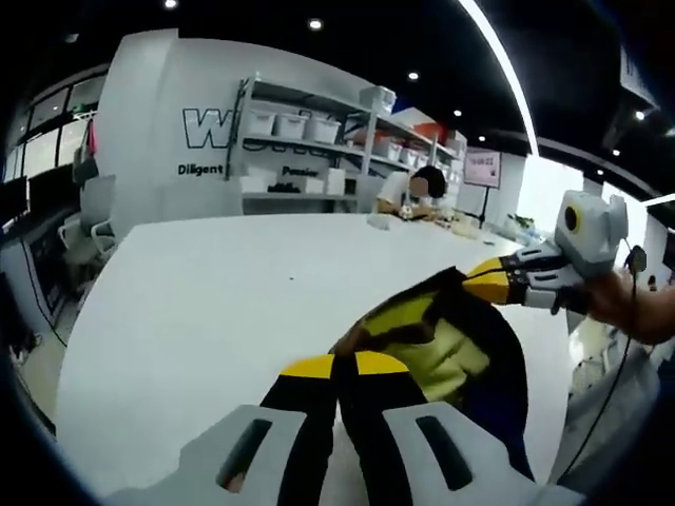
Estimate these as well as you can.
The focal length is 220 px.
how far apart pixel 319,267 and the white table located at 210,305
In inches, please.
Roughly 11.0 inches in a straight line.
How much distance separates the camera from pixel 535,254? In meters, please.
0.167 meters, roughly.
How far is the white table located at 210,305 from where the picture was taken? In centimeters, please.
Approximately 32.9 centimeters.
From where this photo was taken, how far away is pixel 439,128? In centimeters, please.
Roughly 401.7 centimeters from the viewpoint.
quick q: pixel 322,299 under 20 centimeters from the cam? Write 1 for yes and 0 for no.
0
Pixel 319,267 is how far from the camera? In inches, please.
The camera is 21.5 inches from pixel 319,267.
